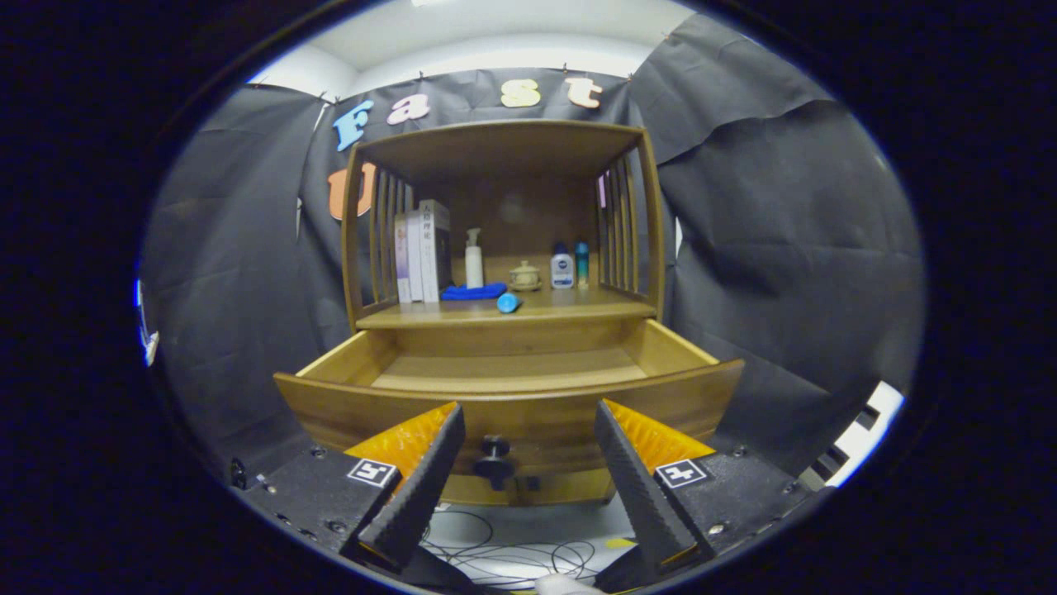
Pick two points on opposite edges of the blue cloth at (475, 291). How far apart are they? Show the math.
True size ~ 15.7 cm
Edges: (441, 294), (505, 290)
Size in pixels = sqrt((505 - 441)**2 + (294 - 290)**2) = 64 px
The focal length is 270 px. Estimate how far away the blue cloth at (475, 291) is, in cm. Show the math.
Depth = focal length * true size / size in pixels = 270 * 15.7 / 64 = 66.2 cm
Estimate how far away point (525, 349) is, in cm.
53.8
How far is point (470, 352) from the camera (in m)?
0.53
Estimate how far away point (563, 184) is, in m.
0.72
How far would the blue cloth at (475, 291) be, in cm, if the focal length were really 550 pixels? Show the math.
Depth = focal length * true size / size in pixels = 550 * 15.7 / 64 = 134.9 cm
